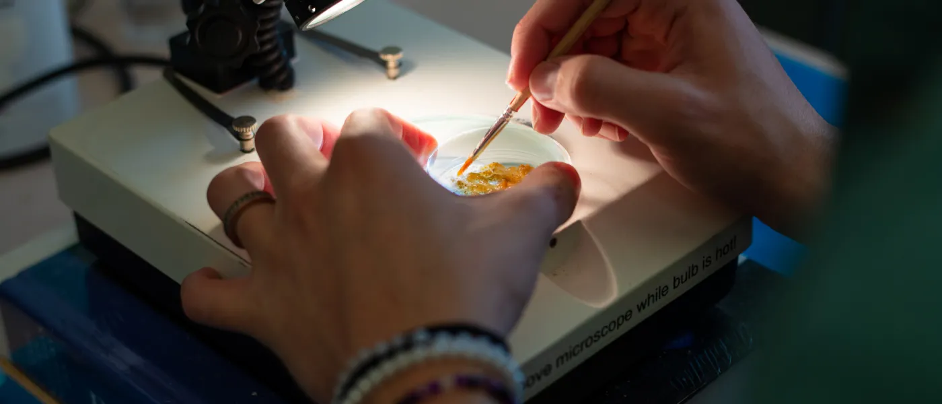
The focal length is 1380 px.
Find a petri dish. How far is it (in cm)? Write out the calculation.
Position in the image: (496, 153)
Endpoints: (432, 153), (562, 147)
Apparent size = √((562 − 432)² + (153 − 147)²) = 130 px
Real size ≈ 5.5 cm
Depth = focal length × real size ÷ apparent size = 1380 × 5.5 ÷ 130 = 58.4 cm
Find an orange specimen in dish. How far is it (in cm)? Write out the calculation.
Position in the image: (492, 179)
Endpoints: (455, 188), (532, 169)
Apparent size = √((532 − 455)² + (188 − 169)²) = 79 px
Real size ≈ 3.3 cm
Depth = focal length × real size ÷ apparent size = 1380 × 3.3 ÷ 79 = 57.6 cm
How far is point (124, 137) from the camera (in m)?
0.579
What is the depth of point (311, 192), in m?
0.473
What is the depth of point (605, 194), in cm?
54.4
